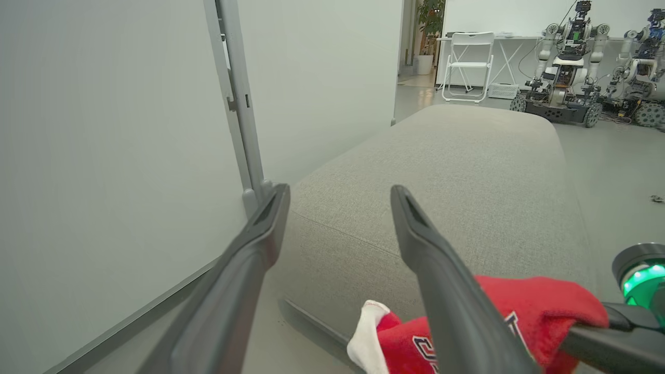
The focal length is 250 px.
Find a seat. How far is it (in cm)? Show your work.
Position in the image: (465, 39)
Endpoints: (446, 63), (490, 70)
Apparent size = sqrt((490 - 446)^2 + (70 - 63)^2) = 45 px
Actual size ≈ 53.2 cm
Distance = focal length * actual size / apparent size = 250 * 53.2 / 45 = 295.6 cm
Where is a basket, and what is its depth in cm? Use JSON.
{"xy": [502, 91], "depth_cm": 305.0}
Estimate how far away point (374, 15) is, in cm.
104.3
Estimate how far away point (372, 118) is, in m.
1.254
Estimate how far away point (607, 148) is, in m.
1.632
